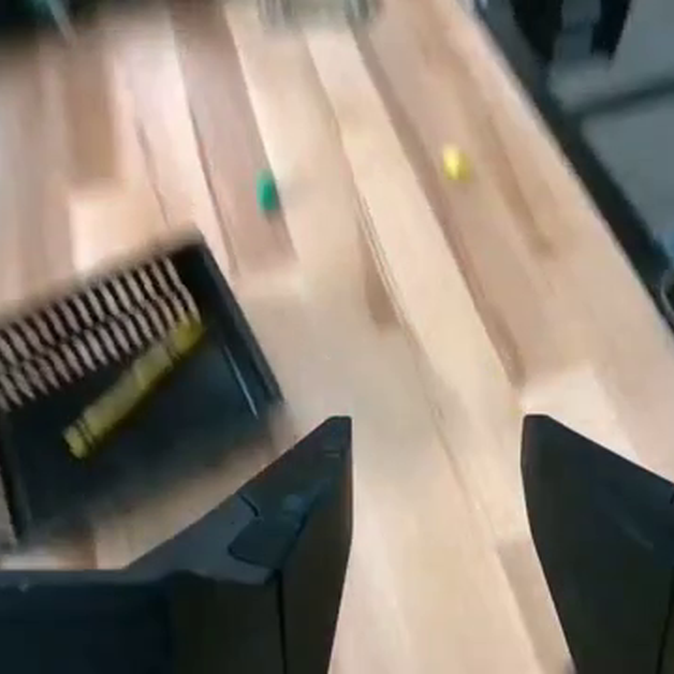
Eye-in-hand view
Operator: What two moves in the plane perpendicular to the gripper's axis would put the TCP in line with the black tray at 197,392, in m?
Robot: It's 0.113 m left and 0.081 m down in the gripper's frame.
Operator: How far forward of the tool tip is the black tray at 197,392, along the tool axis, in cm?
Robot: Still 19.9 cm.
